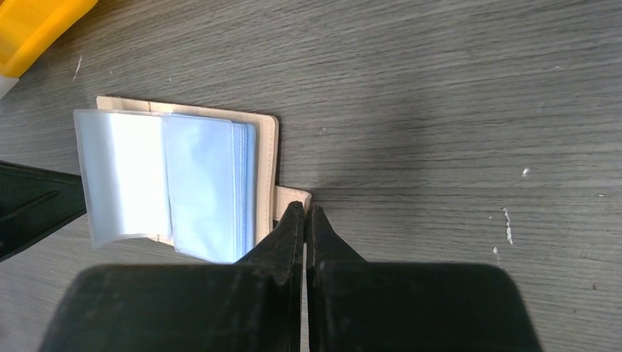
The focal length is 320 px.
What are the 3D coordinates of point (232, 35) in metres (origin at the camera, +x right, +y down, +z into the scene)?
(-0.045, -0.080, 0.179)

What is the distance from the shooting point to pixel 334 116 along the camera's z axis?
163mm

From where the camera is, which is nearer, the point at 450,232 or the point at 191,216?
the point at 450,232

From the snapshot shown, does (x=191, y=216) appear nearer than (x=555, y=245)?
No

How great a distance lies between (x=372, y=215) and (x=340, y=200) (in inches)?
0.73

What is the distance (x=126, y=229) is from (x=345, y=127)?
0.544 feet

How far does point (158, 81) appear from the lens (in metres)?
0.212

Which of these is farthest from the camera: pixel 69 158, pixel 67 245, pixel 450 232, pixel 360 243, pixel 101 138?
pixel 67 245

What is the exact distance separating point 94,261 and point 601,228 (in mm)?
370

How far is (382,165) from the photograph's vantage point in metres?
0.158

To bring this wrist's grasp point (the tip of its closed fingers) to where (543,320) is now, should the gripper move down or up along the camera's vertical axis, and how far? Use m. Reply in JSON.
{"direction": "down", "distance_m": 0.048}

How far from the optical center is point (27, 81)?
0.282 m

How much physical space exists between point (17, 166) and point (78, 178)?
0.034 m

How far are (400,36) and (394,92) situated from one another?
24mm

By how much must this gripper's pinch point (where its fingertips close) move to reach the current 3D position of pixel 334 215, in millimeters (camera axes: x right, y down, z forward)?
(15, 5, 26)

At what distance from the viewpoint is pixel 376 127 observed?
6.10 inches

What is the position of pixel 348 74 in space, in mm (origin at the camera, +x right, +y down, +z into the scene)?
(18, -50, 155)

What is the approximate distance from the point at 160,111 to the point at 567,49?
22.0 cm

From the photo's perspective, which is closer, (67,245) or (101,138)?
(101,138)

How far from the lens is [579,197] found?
125 millimetres

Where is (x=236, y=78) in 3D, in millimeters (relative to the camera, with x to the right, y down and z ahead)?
(-44, -58, 184)

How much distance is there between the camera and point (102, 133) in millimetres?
200

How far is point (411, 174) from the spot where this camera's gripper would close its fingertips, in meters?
0.054

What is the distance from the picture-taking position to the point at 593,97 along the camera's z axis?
11.7cm

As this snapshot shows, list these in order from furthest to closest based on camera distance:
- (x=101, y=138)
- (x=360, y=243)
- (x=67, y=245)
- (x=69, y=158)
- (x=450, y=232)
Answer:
(x=67, y=245) > (x=69, y=158) > (x=101, y=138) > (x=360, y=243) > (x=450, y=232)

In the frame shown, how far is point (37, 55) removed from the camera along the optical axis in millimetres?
219

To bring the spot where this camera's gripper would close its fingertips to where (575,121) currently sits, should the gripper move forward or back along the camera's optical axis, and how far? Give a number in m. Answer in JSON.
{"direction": "back", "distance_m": 0.029}
